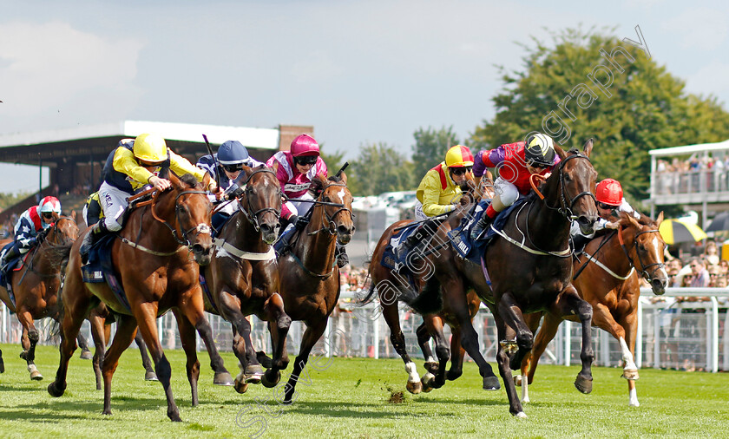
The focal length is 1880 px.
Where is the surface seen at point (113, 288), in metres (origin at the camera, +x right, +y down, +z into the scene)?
(-2.01, 0.55, 15.05)

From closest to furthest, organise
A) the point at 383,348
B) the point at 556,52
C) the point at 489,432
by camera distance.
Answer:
the point at 489,432, the point at 383,348, the point at 556,52

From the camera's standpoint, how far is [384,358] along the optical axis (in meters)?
31.4

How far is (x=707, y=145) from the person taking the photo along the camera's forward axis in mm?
56406

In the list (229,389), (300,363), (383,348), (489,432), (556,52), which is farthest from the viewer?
(556,52)

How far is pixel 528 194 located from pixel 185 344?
316cm

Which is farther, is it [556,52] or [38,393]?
[556,52]

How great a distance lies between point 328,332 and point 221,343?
3.29 meters

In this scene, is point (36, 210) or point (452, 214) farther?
point (36, 210)

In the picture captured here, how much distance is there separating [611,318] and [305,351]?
10.8ft

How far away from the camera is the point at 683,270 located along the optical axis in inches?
1146

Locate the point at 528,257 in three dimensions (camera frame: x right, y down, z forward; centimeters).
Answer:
(130, 30, 1489)

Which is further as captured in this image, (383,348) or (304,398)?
(383,348)

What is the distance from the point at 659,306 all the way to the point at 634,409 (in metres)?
10.3

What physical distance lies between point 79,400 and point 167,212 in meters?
3.82

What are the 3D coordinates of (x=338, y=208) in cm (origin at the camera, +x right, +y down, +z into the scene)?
(-22, -9, 1531)

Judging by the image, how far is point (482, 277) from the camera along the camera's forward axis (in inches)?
629

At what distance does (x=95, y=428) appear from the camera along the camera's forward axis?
13.3 metres

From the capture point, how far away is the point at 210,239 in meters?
13.4

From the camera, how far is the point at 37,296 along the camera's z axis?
23.1 meters

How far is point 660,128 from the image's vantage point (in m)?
75.9

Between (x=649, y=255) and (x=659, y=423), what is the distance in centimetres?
454

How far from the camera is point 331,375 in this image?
977 inches
